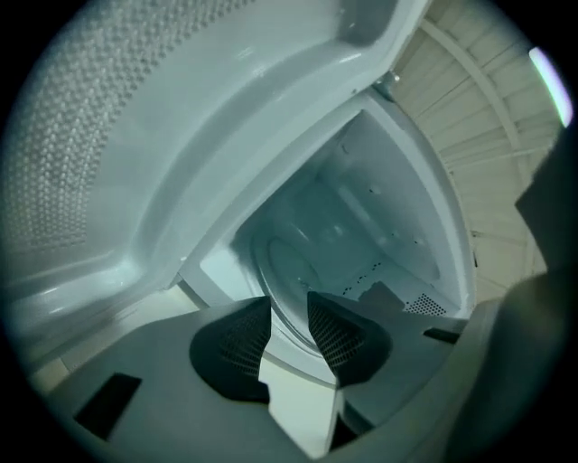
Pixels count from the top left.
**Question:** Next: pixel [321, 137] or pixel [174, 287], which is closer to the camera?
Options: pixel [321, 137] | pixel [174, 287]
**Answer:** pixel [321, 137]

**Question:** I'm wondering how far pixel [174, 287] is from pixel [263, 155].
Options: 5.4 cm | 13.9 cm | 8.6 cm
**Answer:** 13.9 cm

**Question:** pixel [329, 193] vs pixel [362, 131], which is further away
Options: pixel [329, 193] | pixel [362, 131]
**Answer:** pixel [329, 193]

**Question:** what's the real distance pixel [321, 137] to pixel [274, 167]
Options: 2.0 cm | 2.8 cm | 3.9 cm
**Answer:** 3.9 cm

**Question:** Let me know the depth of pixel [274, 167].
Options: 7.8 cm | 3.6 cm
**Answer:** 7.8 cm

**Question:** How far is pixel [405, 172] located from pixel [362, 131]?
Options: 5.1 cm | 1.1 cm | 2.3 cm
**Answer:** 5.1 cm

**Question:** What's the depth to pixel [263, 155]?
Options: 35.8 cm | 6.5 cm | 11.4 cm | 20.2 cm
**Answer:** 6.5 cm

